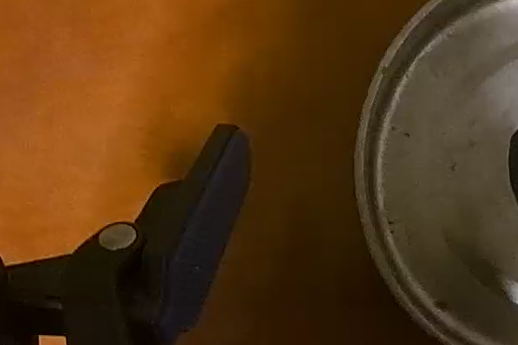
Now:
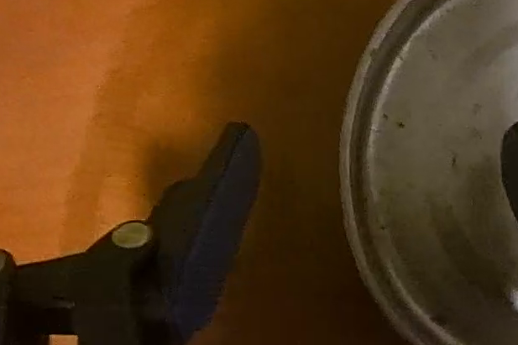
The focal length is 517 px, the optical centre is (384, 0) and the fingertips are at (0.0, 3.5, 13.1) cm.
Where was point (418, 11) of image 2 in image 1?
[422, 35]
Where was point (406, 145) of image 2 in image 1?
[411, 152]
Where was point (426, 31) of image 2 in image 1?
[429, 53]
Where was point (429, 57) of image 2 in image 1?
[432, 76]
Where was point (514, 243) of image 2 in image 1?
[513, 240]
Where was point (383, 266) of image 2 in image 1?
[393, 258]
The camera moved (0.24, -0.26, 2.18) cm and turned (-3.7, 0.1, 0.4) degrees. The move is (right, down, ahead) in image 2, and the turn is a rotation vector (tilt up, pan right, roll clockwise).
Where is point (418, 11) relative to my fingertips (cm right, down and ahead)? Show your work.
In image 1: (422, 35)
Lens distortion: small
Corrected for the turn = (422, 35) rotated by (3.7, -0.1, -0.4) degrees = (421, 1)
Shift in y = 1 - 11 = -10 px
Pixels from centre = 1 - 0 = 1 px
Depth = (focal length * move down - pixels from centre * move ahead) / shift = (517 * (-0.26) - 1 * 2.18) / (-10) = (-134.42 - 2.18) / (-10) = -136.6 / (-10) = 13.7 cm
Right of the camera = (x - centre x) * depth / focal length = (418 - 384) * 13.7 / 517 = 0.9 cm
Down from the camera = (y - centre y) * depth / focal length = (11 - 0) * 13.7 / 517 = 0.3 cm
From the fingertips = (right, down, depth) - fingertips = (0.9, 0.3, 13.7) - (0.0, 3.5, 13.1) = (0.9, -3.2, 0.6) cm
Is that point where the fingertips would close? no
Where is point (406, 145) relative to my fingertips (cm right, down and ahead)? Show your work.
In image 1: (411, 152)
Lens distortion: small
Corrected for the turn = (411, 152) rotated by (3.7, -0.1, -0.4) degrees = (411, 116)
Shift in y = 116 - 145 = -29 px
Pixels from centre = 116 - 0 = 116 px
Depth = (focal length * move down - pixels from centre * move ahead) / shift = (517 * (-0.26) - 116 * 2.18) / (-29) = (-134.42 - 252.88) / (-29) = -387.3 / (-29) = 13.4 cm
Right of the camera = (x - centre x) * depth / focal length = (406 - 384) * 13.4 / 517 = 0.6 cm
Down from the camera = (y - centre y) * depth / focal length = (145 - 0) * 13.4 / 517 = 3.8 cm
From the fingertips = (right, down, depth) - fingertips = (0.6, 3.8, 13.4) - (0.0, 3.5, 13.1) = (0.6, 0.3, 0.3) cm
Is that point where the fingertips would close? yes
